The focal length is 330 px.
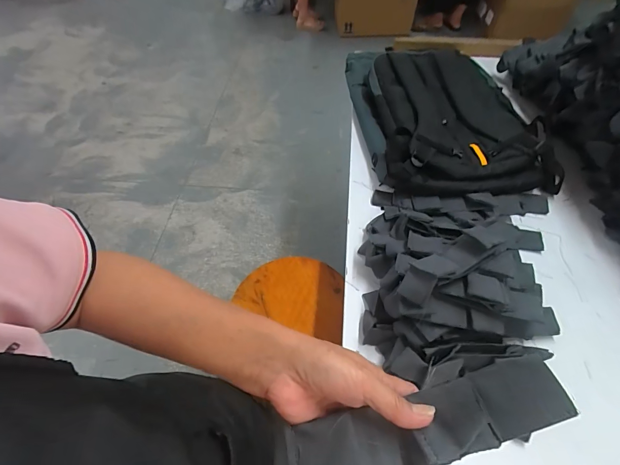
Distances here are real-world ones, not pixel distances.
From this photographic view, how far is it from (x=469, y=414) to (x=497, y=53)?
1.130 m

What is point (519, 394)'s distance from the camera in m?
0.229

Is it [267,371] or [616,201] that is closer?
[267,371]

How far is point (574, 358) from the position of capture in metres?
0.492

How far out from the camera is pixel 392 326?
47.0 cm

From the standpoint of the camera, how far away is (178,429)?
32.5cm

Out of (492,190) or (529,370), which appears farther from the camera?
(492,190)

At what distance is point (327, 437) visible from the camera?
227 mm

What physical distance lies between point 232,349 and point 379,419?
0.121 metres

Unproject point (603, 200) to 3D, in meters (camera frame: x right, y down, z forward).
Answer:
(0.602, -0.066, 0.674)

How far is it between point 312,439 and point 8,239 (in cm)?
24.3

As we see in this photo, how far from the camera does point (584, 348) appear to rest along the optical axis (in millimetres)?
503

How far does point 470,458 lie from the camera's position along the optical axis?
16.46 inches

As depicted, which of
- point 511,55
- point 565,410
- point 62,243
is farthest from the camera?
point 511,55

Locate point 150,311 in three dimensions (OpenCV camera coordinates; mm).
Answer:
(-128, 64, 263)

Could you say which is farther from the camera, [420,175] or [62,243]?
[420,175]

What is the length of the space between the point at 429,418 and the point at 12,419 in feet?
0.765

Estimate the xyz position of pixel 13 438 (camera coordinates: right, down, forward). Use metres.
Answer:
(-0.132, 0.092, 0.146)

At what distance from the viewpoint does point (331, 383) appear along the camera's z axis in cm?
22.2

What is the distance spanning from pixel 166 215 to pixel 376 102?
4.853ft

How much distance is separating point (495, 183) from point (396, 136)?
217 mm

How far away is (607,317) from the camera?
1.773 feet

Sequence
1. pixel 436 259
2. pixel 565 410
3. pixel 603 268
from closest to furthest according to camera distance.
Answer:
pixel 565 410 < pixel 436 259 < pixel 603 268
